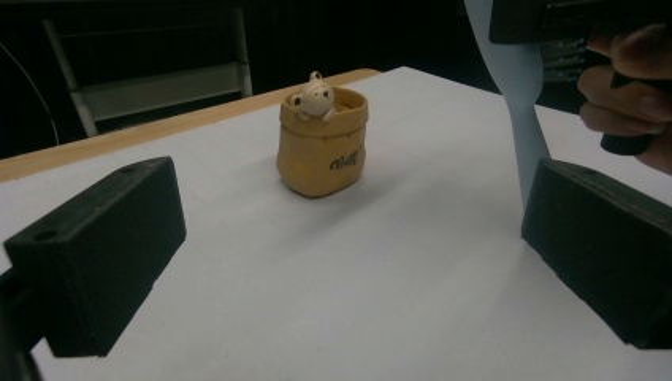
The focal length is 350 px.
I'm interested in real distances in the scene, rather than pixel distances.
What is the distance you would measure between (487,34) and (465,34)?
1.254 m

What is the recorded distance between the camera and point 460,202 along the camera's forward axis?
0.314 meters

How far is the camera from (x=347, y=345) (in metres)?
0.196

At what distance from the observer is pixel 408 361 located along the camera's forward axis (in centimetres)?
18.9

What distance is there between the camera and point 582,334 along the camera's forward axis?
0.206 metres

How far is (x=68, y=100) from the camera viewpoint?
1376 mm

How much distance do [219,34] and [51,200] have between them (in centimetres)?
161.7

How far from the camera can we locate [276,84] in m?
2.392

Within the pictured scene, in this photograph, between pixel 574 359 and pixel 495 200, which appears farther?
pixel 495 200

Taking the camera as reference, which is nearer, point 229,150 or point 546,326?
point 546,326

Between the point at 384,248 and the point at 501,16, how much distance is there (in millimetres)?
168

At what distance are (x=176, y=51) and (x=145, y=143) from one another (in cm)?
143.0

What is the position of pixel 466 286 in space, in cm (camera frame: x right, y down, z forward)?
(8.8, 6.5, 23.3)

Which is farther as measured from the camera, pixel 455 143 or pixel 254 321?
pixel 455 143

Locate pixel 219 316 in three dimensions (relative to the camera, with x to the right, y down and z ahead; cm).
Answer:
(-7.1, 7.6, 20.8)

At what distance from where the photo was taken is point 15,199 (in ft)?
0.968

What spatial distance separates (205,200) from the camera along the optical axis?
30.4cm

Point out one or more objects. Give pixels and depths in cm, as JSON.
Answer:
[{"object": "pouch-shaped holder", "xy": [322, 143], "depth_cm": 28.2}]
